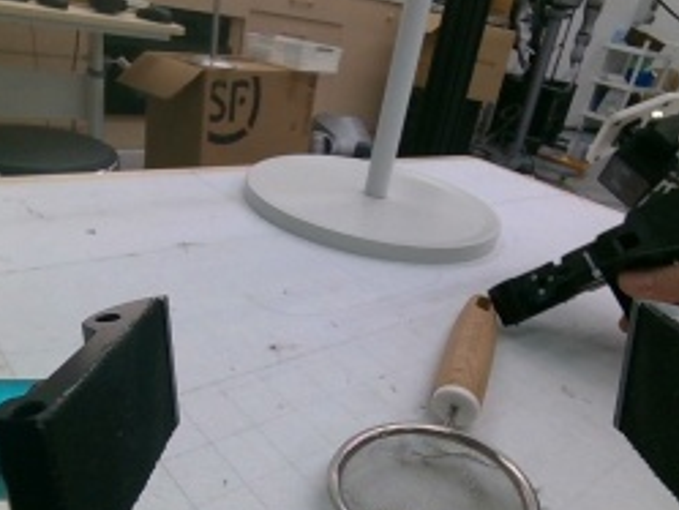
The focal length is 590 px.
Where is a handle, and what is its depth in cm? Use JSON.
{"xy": [467, 361], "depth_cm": 26.6}
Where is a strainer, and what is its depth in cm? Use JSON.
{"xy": [434, 500], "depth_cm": 21.3}
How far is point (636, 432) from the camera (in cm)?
10.0
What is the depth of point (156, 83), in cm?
172.9
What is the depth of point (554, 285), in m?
0.319
